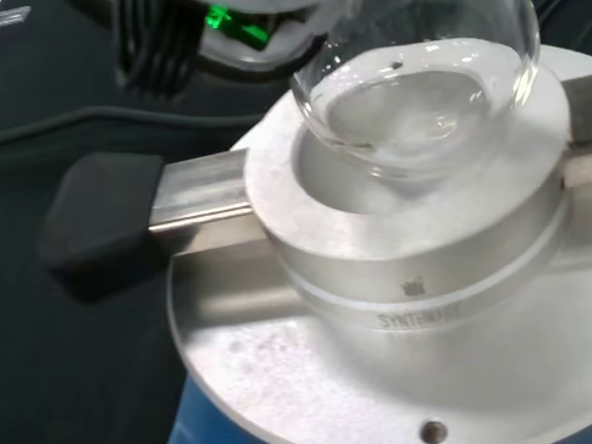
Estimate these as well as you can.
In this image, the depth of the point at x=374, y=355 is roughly 17 cm.
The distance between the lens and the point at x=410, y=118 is 16 cm.
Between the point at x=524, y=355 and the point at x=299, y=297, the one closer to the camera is the point at x=524, y=355.
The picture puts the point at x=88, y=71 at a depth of 49 cm.
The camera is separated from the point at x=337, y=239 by 16 cm.
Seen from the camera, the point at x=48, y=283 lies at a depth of 36 cm.
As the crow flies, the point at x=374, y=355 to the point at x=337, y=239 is 3 cm.
